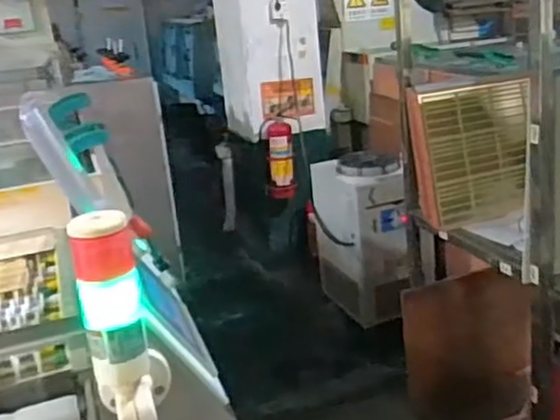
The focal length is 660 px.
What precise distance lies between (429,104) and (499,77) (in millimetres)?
262

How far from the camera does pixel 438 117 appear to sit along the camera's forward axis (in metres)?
1.959

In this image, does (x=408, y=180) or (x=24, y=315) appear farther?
(x=408, y=180)

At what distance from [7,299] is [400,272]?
1.833 metres

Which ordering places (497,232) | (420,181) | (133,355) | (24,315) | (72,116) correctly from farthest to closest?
(72,116)
(420,181)
(497,232)
(24,315)
(133,355)

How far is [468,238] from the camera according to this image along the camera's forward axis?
200.8cm

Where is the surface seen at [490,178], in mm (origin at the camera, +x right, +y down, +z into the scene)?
(668, -98, 2054)

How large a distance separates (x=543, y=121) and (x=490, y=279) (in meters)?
0.826

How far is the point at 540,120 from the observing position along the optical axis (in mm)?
1447

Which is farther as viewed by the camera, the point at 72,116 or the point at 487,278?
the point at 72,116

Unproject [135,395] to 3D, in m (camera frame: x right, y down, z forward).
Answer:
(-0.132, 0.172, 0.645)

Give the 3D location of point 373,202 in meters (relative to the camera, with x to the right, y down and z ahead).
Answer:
(0.413, -0.031, 2.889)

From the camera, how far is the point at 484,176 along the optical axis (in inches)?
80.94

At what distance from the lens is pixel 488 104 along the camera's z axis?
2.013 meters

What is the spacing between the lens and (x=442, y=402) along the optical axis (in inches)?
94.16

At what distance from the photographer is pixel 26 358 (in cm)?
122.9

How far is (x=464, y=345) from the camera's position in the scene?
227.7cm

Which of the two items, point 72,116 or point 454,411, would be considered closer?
point 454,411

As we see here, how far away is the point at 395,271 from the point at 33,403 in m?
2.059

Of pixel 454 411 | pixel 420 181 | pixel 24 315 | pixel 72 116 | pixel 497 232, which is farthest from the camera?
pixel 72 116

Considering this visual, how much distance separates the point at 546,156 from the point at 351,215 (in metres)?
1.466

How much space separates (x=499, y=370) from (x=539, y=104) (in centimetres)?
112.5

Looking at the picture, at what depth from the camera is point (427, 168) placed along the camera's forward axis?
1.998 m
